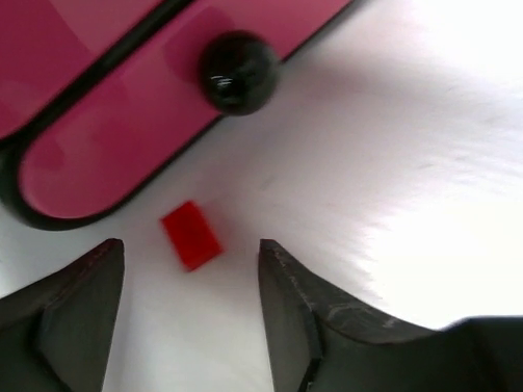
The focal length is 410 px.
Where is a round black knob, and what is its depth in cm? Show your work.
Position in the image: (238, 68)
Endpoints: (207, 48), (270, 98)
Span in the image = √((270 − 207)² + (98 − 48)²) = 80 px
Actual span ≈ 2.8 cm
Distance = focal length × actual span / span in the image = 410 × 2.8 / 80 = 14.3 cm
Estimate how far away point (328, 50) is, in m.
0.177
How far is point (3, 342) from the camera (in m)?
0.064
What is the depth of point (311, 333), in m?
0.073
